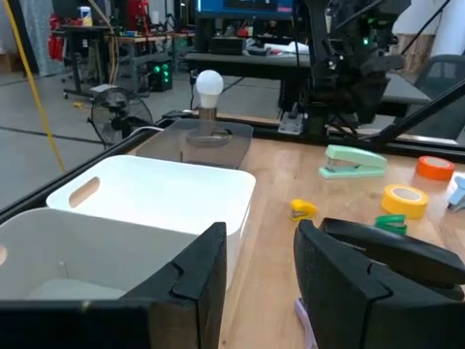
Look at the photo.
Reading the image from its top edge downward, does the mint-green stapler @ column 355, row 163 come after the black stapler @ column 423, row 262?
[A] yes
[B] no
[B]

Calling sorted(objects, key=lambda o: o.y) on pixel coordinates with y pointing down, which is last, the mint-green stapler @ column 355, row 163 or the black stapler @ column 423, row 262?
[A] the mint-green stapler
[B] the black stapler
[B]

If a lamp at the camera lit two equally pale objects, which would get more light, the mint-green stapler @ column 355, row 163 or the black stapler @ column 423, row 262?
[A] the black stapler
[B] the mint-green stapler
[A]

